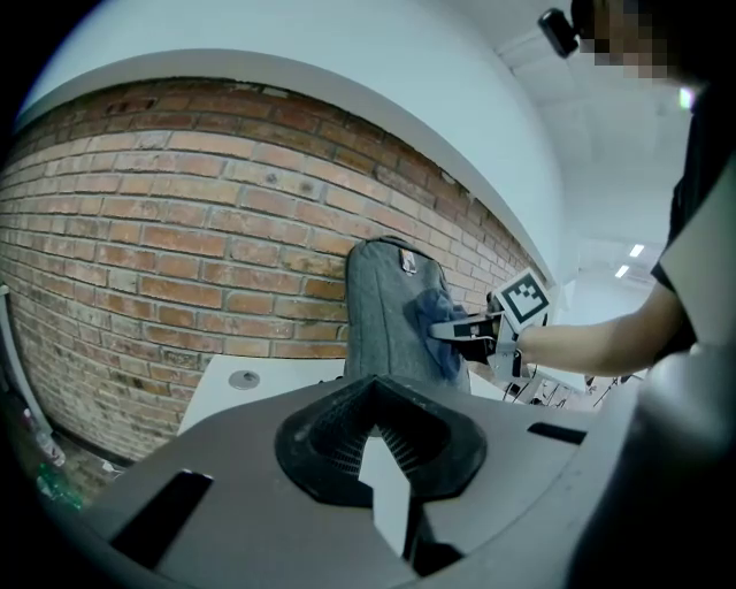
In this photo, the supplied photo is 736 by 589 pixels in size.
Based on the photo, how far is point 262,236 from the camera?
34.6 cm

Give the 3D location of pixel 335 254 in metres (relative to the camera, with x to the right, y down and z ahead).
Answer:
(-0.092, -0.096, 0.432)

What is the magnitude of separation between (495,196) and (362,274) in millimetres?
606

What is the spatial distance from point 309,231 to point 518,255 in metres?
1.277

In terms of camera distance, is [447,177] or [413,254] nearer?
[413,254]

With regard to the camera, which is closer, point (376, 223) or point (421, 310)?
point (421, 310)

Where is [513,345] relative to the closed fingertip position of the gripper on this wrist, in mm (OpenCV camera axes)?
(183, 19, 79)

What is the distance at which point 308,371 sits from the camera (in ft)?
1.332

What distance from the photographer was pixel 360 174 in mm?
413

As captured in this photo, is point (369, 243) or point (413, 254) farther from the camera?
point (413, 254)

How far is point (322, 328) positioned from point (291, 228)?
268mm

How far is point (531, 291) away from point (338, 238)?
1.340 feet

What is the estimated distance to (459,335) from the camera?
247 millimetres

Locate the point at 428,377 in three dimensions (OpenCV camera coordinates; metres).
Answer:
(0.095, 0.143, 0.262)

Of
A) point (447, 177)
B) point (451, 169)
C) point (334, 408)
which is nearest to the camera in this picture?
point (334, 408)

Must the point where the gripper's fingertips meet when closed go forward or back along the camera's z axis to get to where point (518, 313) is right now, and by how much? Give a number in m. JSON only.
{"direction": "forward", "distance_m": 0.077}

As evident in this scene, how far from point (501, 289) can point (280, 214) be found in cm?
45.0

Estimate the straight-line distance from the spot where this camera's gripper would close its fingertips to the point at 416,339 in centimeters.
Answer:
19.1

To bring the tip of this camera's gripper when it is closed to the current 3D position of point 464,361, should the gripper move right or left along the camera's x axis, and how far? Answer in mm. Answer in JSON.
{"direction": "right", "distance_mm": 188}

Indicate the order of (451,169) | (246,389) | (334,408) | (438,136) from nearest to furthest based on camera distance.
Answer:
(334,408), (246,389), (438,136), (451,169)

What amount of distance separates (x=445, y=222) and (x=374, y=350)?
548 millimetres

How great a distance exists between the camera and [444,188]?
21.67 inches

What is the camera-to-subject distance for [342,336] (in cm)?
48.7

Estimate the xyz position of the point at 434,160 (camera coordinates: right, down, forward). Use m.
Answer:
(0.198, -0.415, 0.449)

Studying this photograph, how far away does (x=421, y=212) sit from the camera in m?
0.526

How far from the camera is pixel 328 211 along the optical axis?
401 mm

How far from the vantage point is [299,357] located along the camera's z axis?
0.440m
